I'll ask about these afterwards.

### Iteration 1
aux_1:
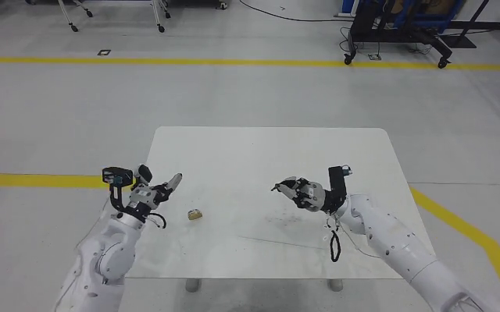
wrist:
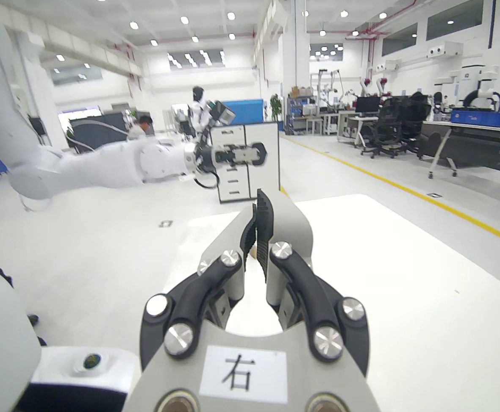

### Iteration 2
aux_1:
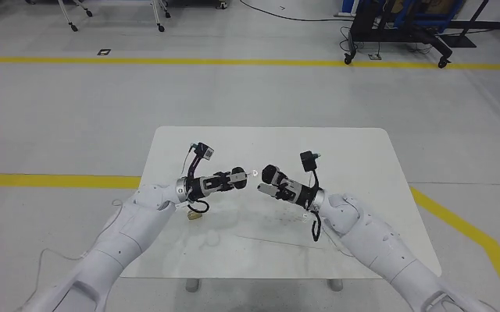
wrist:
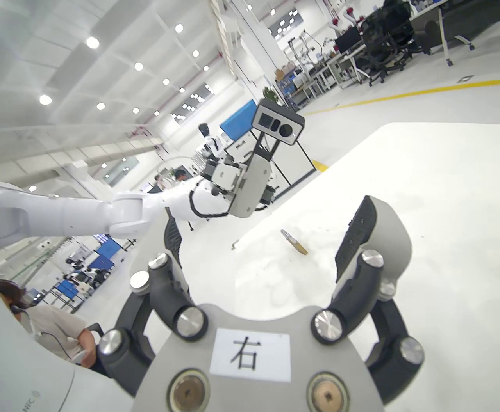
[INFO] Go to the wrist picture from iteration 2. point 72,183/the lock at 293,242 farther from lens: point 72,183
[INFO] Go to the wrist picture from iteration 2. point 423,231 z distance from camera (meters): 0.25
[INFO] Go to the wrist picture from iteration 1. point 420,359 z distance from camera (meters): 0.23
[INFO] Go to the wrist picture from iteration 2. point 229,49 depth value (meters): 5.32
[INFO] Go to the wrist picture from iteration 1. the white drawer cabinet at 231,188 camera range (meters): 2.28
